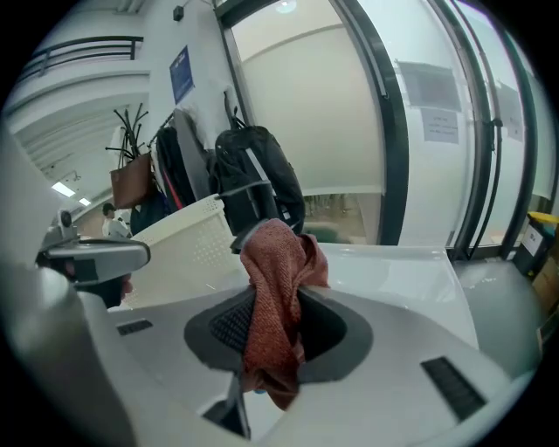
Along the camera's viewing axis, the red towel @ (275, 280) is 3.8 inches out.
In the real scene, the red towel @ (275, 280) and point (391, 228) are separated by 43.9 inches, point to point.
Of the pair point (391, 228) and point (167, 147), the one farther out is point (391, 228).
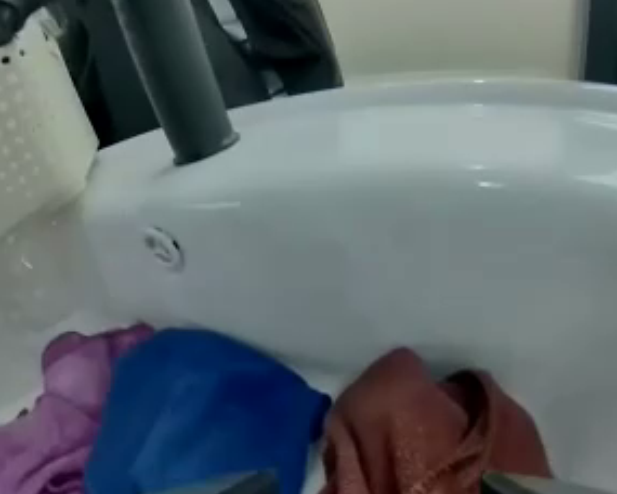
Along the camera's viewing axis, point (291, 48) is 16.8 inches out.
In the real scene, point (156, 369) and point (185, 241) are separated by 2.9 inches, point to point.
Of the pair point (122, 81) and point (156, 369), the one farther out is point (122, 81).
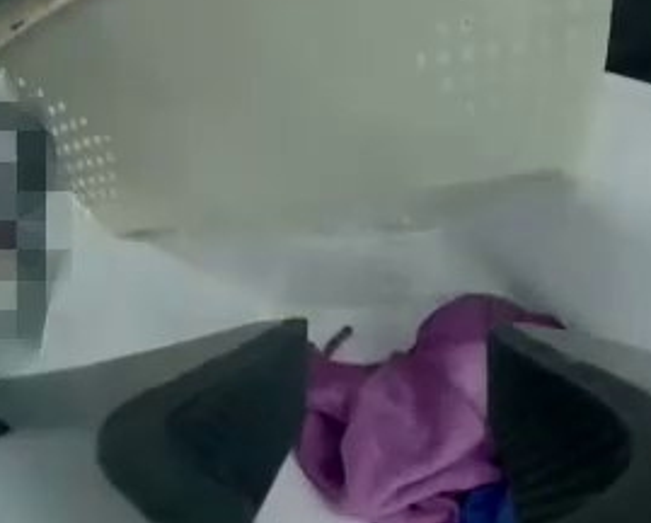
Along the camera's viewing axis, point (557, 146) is 5.5 inches out.
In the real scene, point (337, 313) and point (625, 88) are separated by 10.6 inches, point to point.
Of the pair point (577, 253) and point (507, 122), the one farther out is point (577, 253).
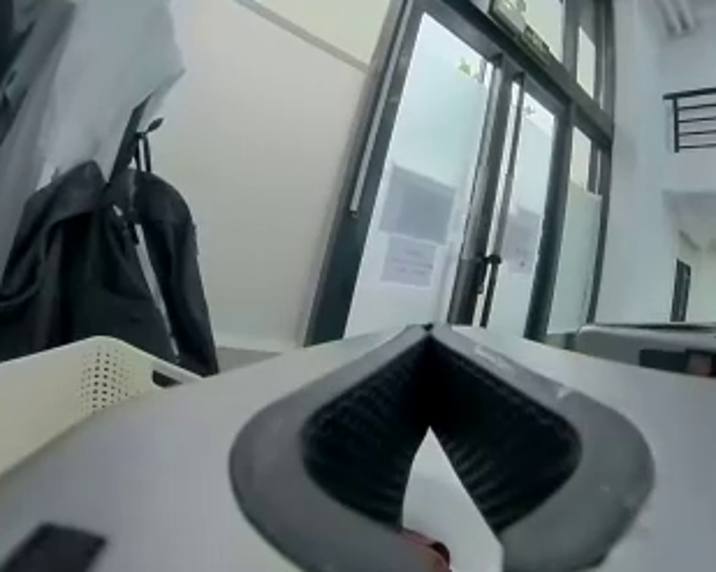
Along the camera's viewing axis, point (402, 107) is 56.2 inches out.
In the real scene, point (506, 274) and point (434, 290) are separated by 23.2 inches, point to point.
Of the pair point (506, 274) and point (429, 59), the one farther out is point (506, 274).
